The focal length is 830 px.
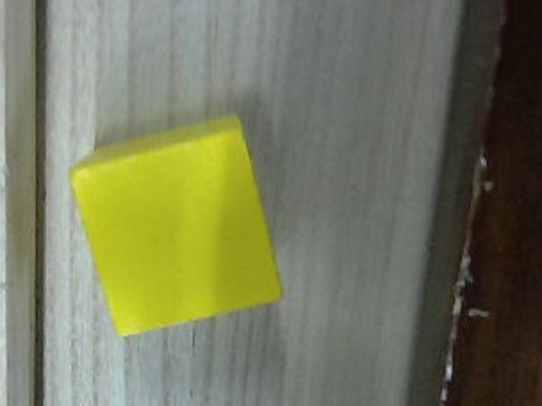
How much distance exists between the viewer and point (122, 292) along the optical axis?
0.231m

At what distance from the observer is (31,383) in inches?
10.82

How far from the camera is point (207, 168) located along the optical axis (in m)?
0.227

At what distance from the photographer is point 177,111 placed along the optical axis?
270mm

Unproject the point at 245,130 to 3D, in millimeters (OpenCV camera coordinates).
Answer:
(-9, -24, 273)

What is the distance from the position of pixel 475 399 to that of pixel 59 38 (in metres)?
0.165

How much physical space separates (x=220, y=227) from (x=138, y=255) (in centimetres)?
2.4

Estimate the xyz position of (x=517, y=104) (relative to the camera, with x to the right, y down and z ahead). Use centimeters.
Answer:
(5.5, -2.2, 18.9)

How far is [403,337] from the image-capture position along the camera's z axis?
0.289m

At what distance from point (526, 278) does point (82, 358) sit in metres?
0.156

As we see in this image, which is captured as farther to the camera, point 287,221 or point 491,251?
point 287,221

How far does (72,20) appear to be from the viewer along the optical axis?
262 millimetres

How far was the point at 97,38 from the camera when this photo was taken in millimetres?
264

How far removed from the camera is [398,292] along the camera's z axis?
0.940ft

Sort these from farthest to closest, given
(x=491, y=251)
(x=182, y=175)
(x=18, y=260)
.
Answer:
(x=18, y=260)
(x=182, y=175)
(x=491, y=251)

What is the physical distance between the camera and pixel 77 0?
0.261 meters

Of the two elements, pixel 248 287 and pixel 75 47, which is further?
pixel 75 47

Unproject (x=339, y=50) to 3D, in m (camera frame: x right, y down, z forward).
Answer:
(0.022, -0.049, 0.270)

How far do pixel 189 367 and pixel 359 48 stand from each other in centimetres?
12.2

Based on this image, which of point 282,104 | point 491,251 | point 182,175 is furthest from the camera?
point 282,104

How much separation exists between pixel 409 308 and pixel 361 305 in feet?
0.055

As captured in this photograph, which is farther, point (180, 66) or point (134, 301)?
point (180, 66)

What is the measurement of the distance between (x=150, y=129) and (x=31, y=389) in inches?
3.84
